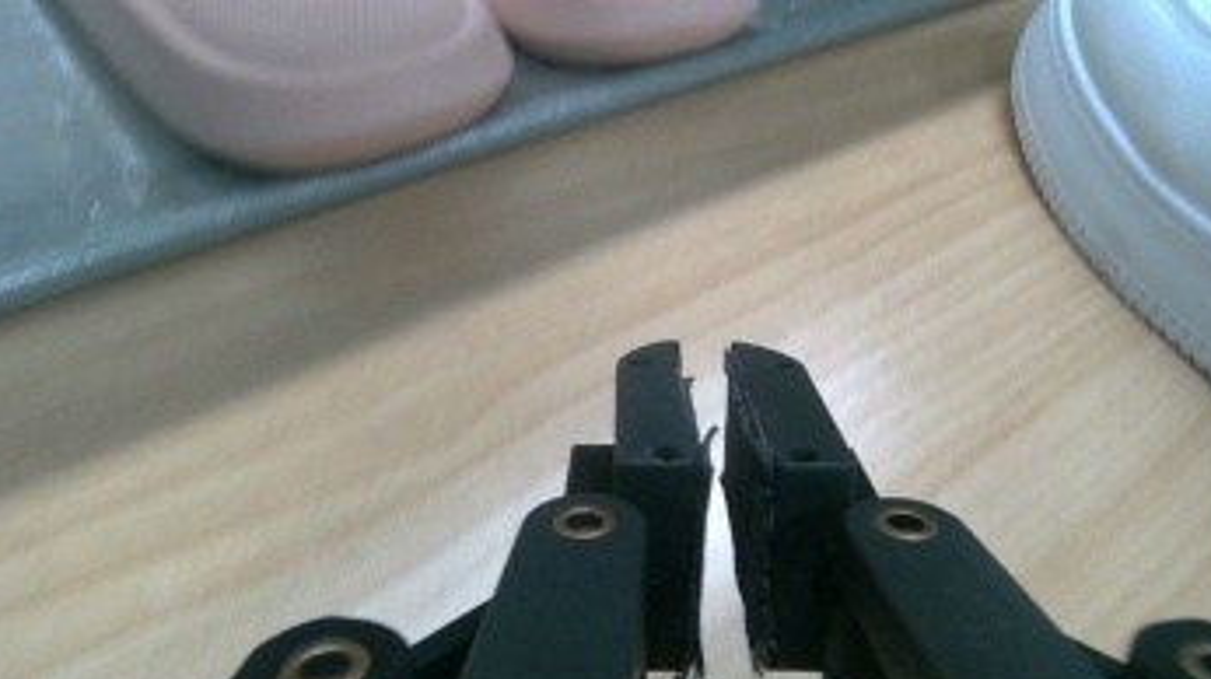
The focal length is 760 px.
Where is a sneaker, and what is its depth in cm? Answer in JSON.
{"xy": [295, 82], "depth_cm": 16.8}
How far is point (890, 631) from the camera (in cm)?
6.2
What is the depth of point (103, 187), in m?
0.182
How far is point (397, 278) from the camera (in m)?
0.185
